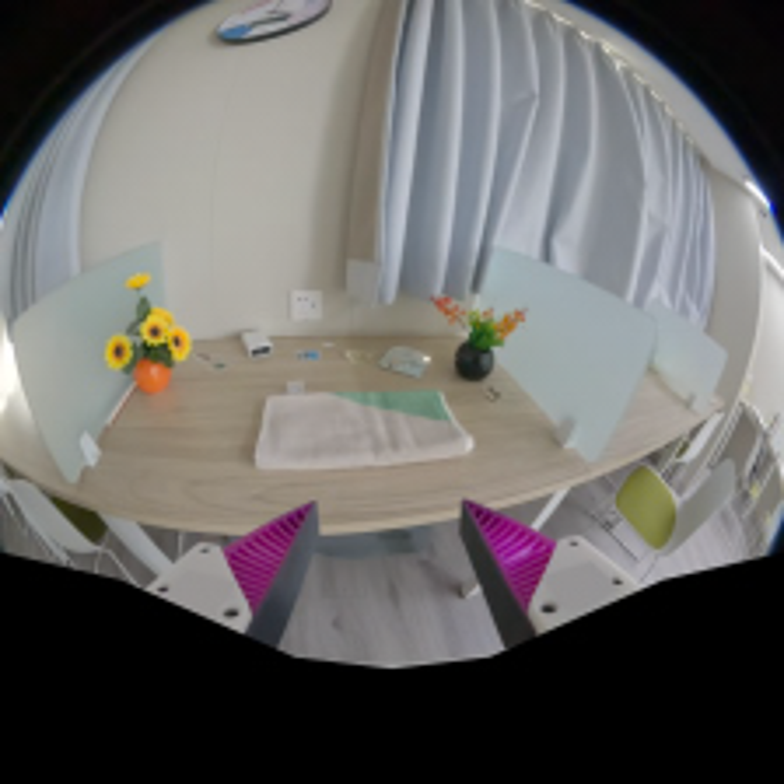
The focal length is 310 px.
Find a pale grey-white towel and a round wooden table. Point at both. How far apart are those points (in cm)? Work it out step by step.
Pale grey-white towel: pixel (362, 428), depth ≈ 53.1 cm
Round wooden table: pixel (211, 449), depth ≈ 45.5 cm
Difference across the image ≈ 26.1 cm
Depth difference = 53.1 − 45.5 = 7.6 cm
Straight-line distance = √(difference across the image² + depth difference²) = √(26.1² + 7.6²) = 27.2 cm
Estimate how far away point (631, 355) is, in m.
0.41
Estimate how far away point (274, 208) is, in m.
0.65
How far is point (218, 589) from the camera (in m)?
0.07
